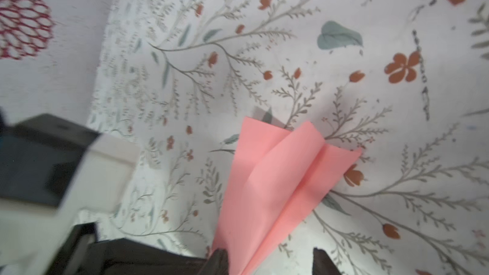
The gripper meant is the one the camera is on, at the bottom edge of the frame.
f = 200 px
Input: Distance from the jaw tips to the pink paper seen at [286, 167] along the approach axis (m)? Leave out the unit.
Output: 0.042
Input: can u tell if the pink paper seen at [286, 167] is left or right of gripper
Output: right
